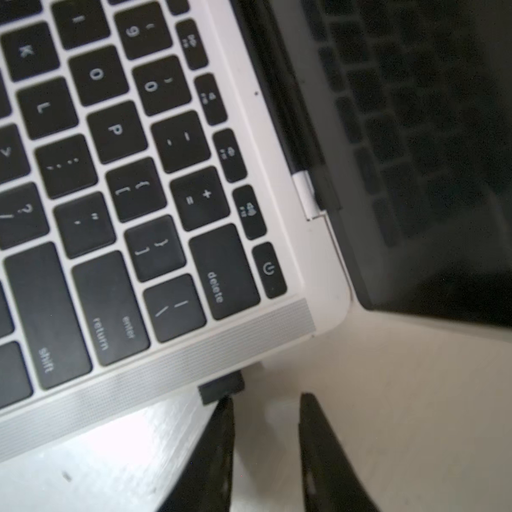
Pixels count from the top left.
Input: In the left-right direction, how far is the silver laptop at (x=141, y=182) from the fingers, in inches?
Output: 1.5 inches to the left
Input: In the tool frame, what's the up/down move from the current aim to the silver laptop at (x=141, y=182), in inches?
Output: 2.6 inches up
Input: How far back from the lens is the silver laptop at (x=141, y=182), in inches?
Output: roughly 3.7 inches
